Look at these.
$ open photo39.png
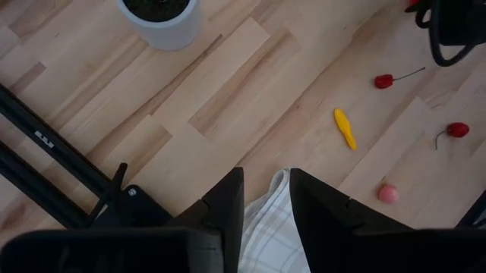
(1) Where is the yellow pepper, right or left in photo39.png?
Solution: right
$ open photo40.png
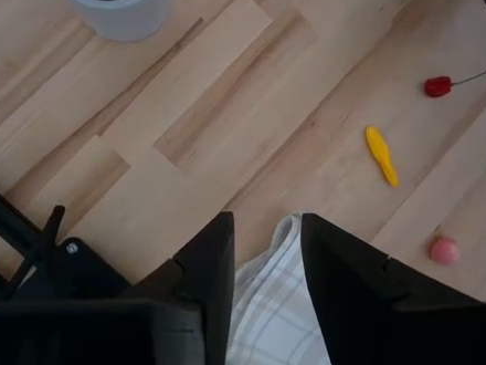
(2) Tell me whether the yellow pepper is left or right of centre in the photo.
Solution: right
